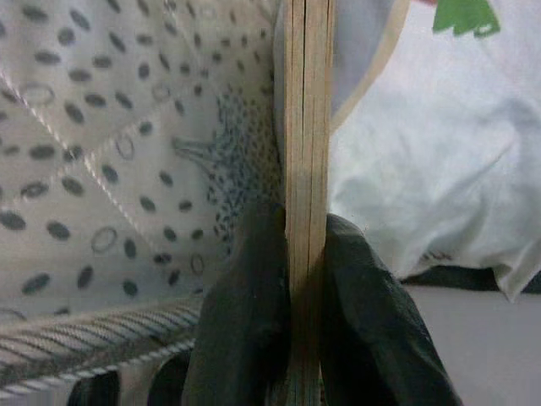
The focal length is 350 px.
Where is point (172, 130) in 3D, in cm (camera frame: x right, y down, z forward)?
(-4.9, -3.5, 16.7)

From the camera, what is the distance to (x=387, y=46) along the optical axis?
191mm

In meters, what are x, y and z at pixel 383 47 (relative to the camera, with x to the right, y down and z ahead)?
(0.061, -0.086, 0.191)

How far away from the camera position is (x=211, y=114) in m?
0.19

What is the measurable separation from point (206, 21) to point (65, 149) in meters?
0.12

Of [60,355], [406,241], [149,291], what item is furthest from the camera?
[406,241]

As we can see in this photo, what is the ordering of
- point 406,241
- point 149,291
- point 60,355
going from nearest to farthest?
point 60,355 → point 149,291 → point 406,241

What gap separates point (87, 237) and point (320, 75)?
107 mm

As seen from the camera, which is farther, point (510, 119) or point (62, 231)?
point (510, 119)

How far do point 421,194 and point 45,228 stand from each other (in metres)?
0.19

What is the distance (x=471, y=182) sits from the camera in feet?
0.67

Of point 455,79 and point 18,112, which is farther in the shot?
point 455,79

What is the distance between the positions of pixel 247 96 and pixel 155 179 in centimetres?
9.0

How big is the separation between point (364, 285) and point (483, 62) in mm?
184

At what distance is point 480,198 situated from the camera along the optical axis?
21.5 centimetres

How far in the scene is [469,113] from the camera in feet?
0.63

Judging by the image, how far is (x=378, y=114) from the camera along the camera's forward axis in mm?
191

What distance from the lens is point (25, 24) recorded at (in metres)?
0.12

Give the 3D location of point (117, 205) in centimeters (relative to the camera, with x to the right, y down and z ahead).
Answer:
(-6.4, 0.1, 14.2)

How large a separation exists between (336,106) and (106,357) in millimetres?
167

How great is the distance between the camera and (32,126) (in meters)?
0.12

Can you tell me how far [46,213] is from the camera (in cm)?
12.2

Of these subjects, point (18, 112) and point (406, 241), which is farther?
point (406, 241)
